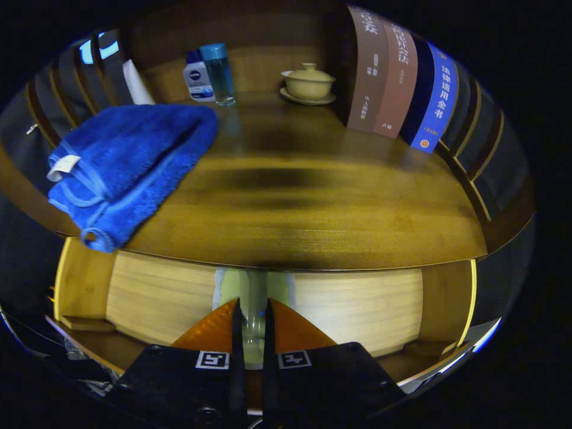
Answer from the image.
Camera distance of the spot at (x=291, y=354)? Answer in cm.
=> 6
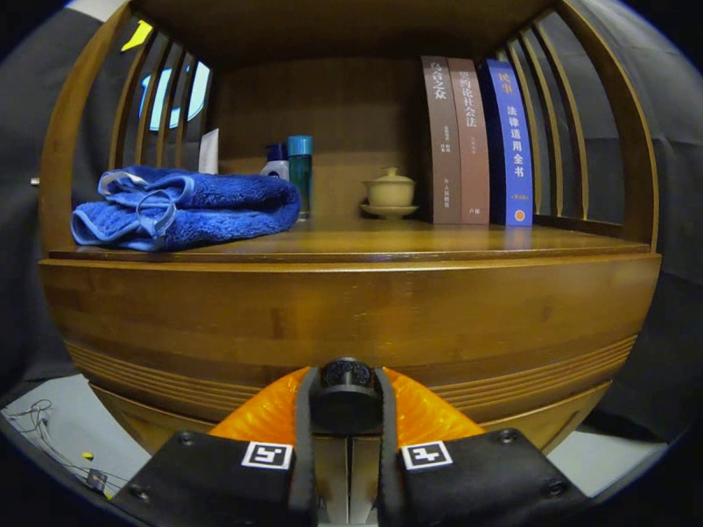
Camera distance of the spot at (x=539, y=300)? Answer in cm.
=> 14
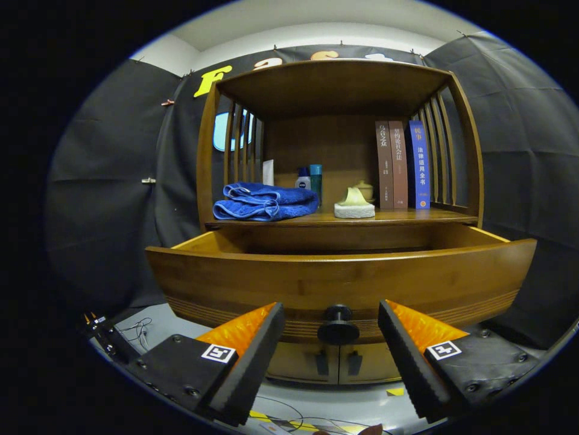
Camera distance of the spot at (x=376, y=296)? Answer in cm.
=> 16
